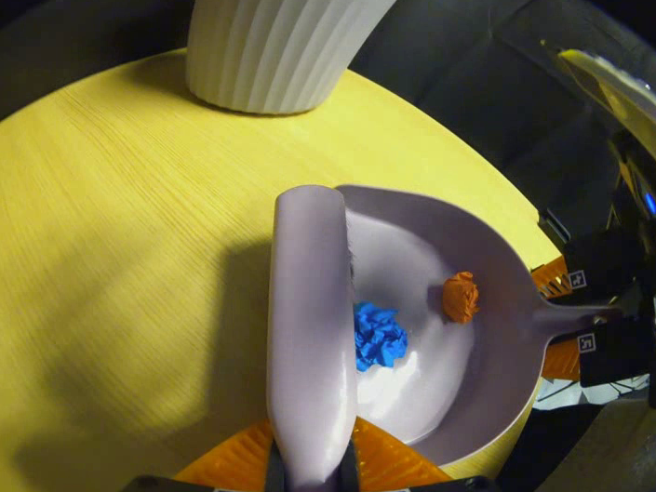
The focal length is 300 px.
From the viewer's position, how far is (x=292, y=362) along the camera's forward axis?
0.10 m

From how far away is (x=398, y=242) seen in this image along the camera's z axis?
20.7cm

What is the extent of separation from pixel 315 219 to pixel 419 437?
174 millimetres

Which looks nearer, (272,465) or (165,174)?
(272,465)

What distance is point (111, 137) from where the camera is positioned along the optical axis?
0.588 feet

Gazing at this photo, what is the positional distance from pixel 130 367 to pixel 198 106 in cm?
24.3

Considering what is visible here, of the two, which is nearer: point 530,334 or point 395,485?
point 395,485

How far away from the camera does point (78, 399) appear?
0.324ft

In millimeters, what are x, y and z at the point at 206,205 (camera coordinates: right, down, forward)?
(-79, -32, 182)

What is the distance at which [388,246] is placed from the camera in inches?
8.03

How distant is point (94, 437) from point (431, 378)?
0.22m

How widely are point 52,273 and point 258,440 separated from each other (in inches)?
6.33

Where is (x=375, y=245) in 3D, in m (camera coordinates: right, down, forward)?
(0.032, -0.001, 0.201)

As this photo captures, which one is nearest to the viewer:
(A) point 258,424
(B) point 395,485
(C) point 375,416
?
(B) point 395,485

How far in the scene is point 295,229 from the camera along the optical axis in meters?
0.13

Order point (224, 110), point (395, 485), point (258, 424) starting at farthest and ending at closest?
point (224, 110) → point (258, 424) → point (395, 485)

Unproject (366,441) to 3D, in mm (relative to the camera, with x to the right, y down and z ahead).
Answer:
(17, 86, 93)

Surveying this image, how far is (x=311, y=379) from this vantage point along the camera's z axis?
94mm

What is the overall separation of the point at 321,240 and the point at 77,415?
17.4 centimetres

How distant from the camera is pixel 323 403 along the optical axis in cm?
8.9

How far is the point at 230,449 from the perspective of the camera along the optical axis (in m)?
0.08

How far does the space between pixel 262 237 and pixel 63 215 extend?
0.467 ft
